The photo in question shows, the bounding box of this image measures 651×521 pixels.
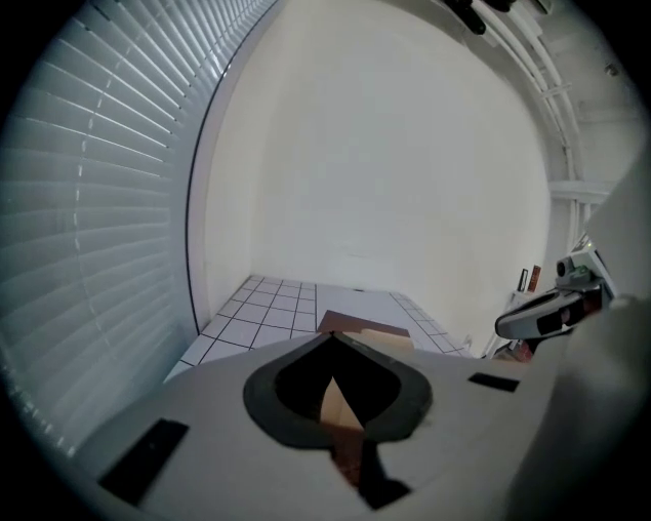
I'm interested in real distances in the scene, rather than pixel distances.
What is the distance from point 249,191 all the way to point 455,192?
79.2 cm

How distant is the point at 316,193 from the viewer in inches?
18.48

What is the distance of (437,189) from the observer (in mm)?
505

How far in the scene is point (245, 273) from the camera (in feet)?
1.51

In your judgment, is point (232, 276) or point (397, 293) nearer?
point (232, 276)

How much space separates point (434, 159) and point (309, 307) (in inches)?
28.07

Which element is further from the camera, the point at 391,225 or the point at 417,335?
the point at 391,225

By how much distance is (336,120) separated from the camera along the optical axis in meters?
0.41

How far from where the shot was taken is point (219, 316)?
0.28 metres

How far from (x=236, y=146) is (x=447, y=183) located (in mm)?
744

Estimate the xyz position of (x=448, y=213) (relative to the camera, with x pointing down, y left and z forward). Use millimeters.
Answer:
(-198, -521, 537)

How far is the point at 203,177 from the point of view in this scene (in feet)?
0.63

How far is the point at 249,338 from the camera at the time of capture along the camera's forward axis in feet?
0.82

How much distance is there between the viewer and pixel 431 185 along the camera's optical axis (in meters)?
0.50

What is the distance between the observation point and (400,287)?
59.1 cm

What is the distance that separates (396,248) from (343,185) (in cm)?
29.8

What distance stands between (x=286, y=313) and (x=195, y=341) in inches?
7.84

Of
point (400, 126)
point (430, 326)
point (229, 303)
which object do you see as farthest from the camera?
point (400, 126)

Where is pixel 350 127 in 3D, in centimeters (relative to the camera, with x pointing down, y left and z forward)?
(-44.7, -8.1, 42.1)

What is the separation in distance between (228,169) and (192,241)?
164mm

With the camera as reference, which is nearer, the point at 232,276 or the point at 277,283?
the point at 232,276

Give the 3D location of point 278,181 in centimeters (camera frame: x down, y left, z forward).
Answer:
(-25.0, 14.9, 44.5)

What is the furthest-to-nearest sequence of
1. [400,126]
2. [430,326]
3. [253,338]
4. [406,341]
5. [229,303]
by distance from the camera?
1. [400,126]
2. [430,326]
3. [229,303]
4. [253,338]
5. [406,341]
